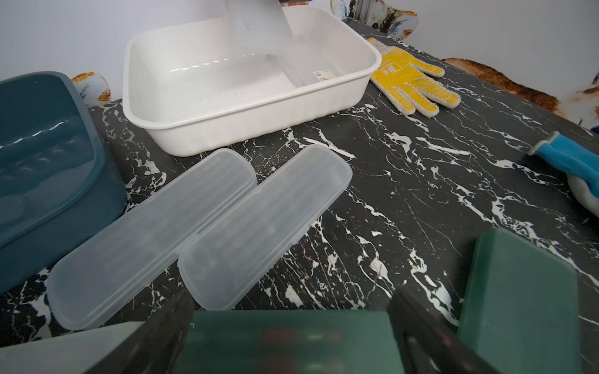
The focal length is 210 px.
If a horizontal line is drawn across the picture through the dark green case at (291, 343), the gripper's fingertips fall above it.
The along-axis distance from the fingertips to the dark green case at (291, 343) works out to 3.2 centimetres.
